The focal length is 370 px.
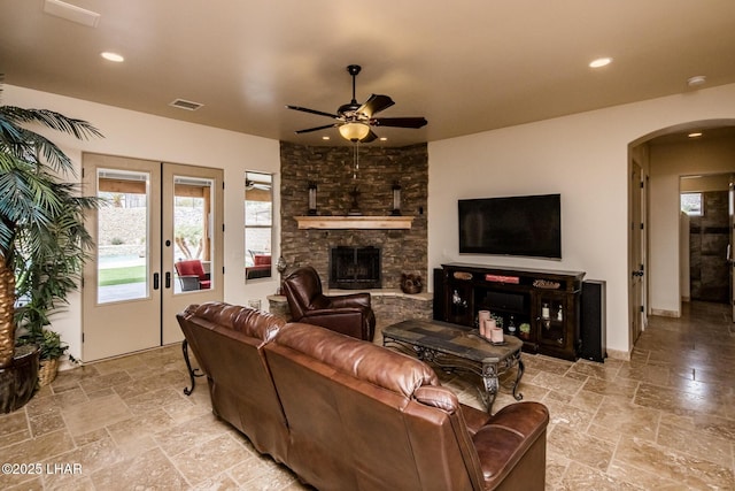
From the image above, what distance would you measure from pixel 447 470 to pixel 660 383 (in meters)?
3.45

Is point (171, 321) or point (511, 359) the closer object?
point (511, 359)

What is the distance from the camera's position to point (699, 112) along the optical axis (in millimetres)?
3689

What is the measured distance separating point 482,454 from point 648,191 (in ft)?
20.8

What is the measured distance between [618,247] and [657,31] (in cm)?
239

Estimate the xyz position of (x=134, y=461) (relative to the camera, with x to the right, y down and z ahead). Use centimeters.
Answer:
(-150, 139, 236)

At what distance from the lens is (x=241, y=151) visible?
17.5ft

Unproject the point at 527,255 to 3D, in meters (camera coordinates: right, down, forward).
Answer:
(2.10, 0.14, 4.80)

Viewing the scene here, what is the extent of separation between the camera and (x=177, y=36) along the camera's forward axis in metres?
2.65

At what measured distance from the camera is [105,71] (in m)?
3.24

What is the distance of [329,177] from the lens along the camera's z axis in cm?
619

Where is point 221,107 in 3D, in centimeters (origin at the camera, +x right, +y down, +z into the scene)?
(-168, -158, 420)

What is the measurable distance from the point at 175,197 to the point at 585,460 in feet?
16.3

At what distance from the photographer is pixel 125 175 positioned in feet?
14.2

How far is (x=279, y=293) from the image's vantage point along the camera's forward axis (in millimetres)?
5770

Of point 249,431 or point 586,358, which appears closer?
point 249,431

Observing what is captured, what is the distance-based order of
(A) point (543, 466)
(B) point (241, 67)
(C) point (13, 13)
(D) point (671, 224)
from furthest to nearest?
(D) point (671, 224) > (B) point (241, 67) > (C) point (13, 13) > (A) point (543, 466)

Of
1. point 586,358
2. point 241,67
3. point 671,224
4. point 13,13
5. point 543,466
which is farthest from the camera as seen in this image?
point 671,224

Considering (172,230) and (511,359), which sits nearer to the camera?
(511,359)

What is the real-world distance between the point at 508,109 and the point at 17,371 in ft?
17.7

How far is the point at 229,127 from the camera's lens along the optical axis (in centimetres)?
502

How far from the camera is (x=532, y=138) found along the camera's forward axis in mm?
4828

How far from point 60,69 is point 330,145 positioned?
3.53 m
